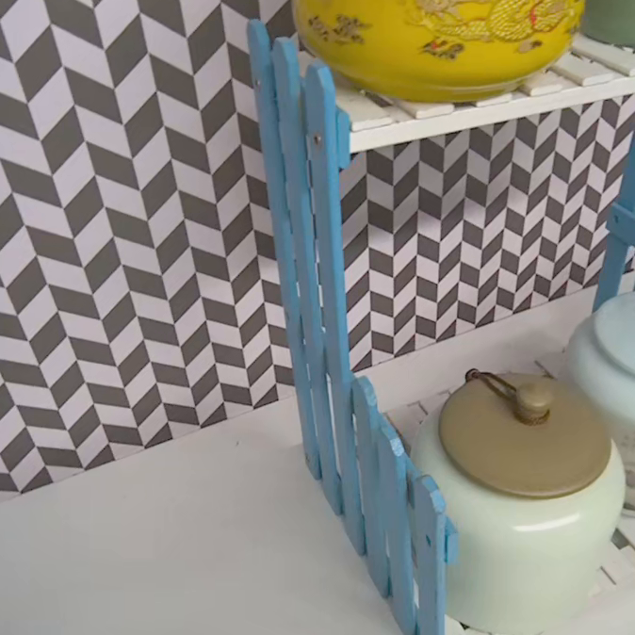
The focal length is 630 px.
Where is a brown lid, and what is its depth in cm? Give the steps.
Pixel: (522, 431)
Opposite edges: (438, 428), (610, 442)
Apparent size = √((610 − 438)² + (442 − 428)²) = 173 px
True size ≈ 9.6 cm
Depth = focal length × true size / apparent size = 630 × 9.6 / 173 = 35.0 cm
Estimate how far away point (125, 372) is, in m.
0.501
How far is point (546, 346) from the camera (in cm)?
62.5
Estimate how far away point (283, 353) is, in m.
0.568
